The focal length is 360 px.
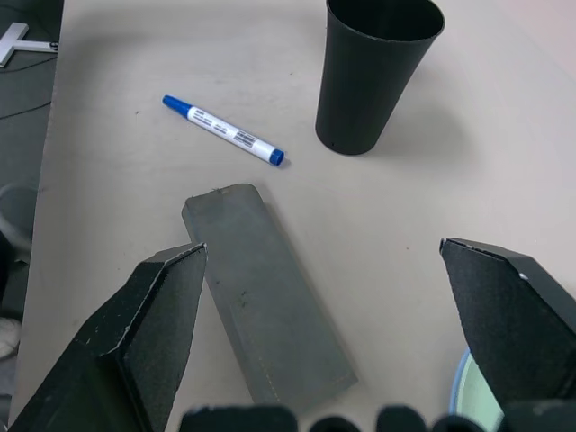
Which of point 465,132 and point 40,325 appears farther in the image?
point 465,132

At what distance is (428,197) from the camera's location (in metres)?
0.298

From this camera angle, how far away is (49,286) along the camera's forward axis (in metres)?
0.225

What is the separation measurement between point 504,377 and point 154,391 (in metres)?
0.072

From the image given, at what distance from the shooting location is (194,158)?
0.292 metres

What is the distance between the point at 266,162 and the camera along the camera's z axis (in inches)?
11.73

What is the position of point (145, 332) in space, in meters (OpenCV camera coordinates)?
(-0.026, 0.022, 0.066)

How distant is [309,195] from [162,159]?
0.122 metres

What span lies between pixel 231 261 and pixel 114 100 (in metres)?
0.199

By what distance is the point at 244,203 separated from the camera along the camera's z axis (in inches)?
10.00

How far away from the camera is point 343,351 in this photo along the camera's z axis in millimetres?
226

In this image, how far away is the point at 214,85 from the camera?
341 mm

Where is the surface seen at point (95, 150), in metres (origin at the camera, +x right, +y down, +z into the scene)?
(-0.152, -0.053, 0.286)

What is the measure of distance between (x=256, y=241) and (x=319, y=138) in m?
0.127

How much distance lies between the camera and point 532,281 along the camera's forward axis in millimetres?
69

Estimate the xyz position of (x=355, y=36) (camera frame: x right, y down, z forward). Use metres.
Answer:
(0.045, -0.113, 0.222)

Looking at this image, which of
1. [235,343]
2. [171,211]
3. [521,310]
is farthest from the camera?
[171,211]

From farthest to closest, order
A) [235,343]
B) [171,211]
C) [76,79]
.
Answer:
1. [76,79]
2. [171,211]
3. [235,343]

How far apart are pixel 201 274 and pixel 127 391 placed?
43 mm

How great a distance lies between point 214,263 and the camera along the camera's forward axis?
229 mm

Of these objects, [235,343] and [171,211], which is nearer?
[235,343]

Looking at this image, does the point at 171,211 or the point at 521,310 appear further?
the point at 171,211

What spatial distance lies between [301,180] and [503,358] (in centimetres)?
22.7
